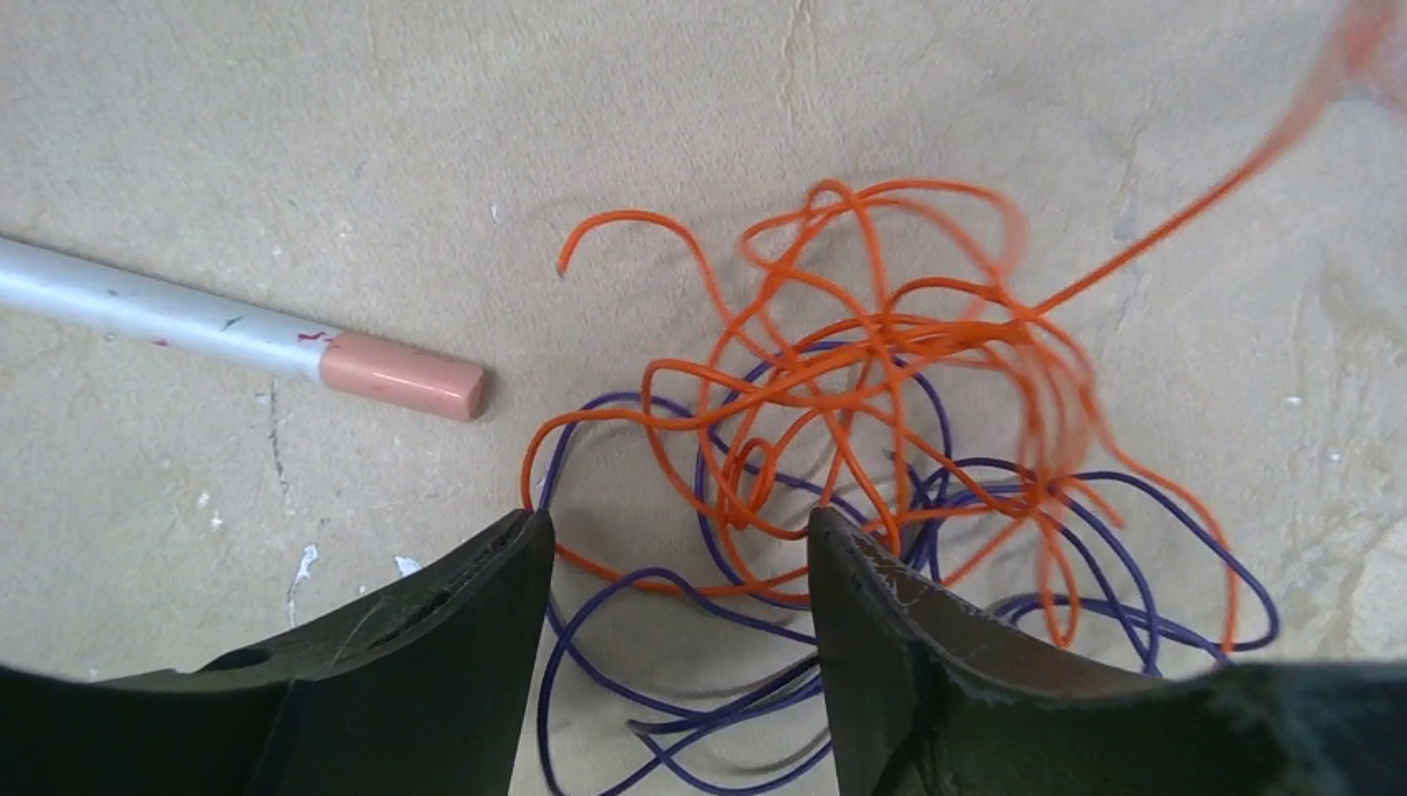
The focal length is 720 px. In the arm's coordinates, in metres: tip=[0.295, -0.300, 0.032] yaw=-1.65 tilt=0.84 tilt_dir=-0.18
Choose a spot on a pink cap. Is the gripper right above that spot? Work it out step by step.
Pink cap: pixel (374, 368)
Going straight down, the gripper lands at: (671, 513)
Offset right in the image ≈ -0.063 m
Offset up in the image ≈ 0.032 m
Image right, in the arm's axes = (cos(yaw), sin(yaw)) = (cos(-1.65), sin(-1.65)) = (-0.079, -0.997)
Image up, in the arm's axes = (-sin(yaw), cos(yaw)) = (0.997, -0.079)
Move = offset right × image right + offset up × image up = -0.063 × (-0.079, -0.997) + 0.032 × (0.997, -0.079) = (0.037, 0.060) m
Target = tip + move = (0.295, -0.300) + (0.037, 0.060) = (0.332, -0.240) m
Length of the move = √(0.037² + 0.060²) = 0.070 m
Lined up (within 0.02 m)? 0.070 ≥ 0.02, so no
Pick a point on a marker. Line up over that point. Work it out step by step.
Marker: pixel (55, 286)
Going straight down, the gripper lands at: (671, 513)
Offset right in the image ≈ -0.122 m
Offset up in the image ≈ 0.047 m
Image right, in the arm's axes = (cos(yaw), sin(yaw)) = (cos(-1.65), sin(-1.65)) = (-0.079, -0.997)
Image up, in the arm's axes = (-sin(yaw), cos(yaw)) = (0.997, -0.079)
Move = offset right × image right + offset up × image up = -0.122 × (-0.079, -0.997) + 0.047 × (0.997, -0.079) = (0.056, 0.118) m
Target = tip + move = (0.295, -0.300) + (0.056, 0.118) = (0.351, -0.182) m
Length of the move = √(0.056² + 0.118²) = 0.131 m
Lined up before the move (within 0.02 m)? 0.131 ≥ 0.02, so no
